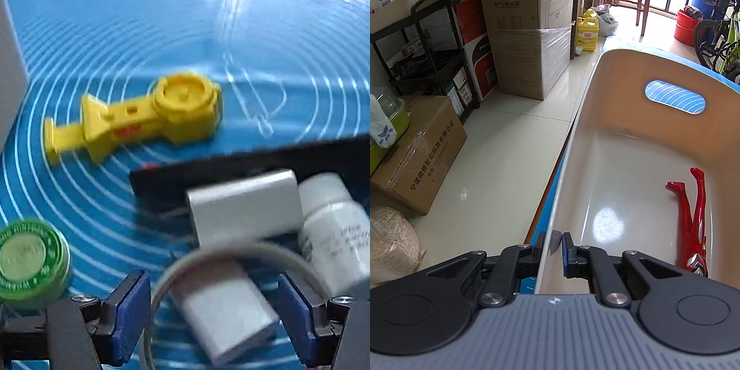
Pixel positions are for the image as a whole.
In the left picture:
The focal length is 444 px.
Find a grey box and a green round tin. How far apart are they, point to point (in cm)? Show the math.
Grey box: at (243, 204), depth: about 19.6 cm
Green round tin: at (25, 257), depth: about 20.8 cm
Difference in the image plane: about 11.3 cm
Depth difference = 20.8 - 19.6 = 1.2 cm
Straight-line distance = sqrt(difference in the image plane^2 + depth difference^2) = sqrt(11.3^2 + 1.2^2) = 11.4 cm
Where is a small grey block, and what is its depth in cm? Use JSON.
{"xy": [228, 317], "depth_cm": 18.5}
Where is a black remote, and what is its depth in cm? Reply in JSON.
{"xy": [282, 157], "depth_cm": 21.2}
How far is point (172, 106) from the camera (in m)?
0.258
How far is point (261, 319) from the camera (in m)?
0.184
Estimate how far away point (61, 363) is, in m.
0.070
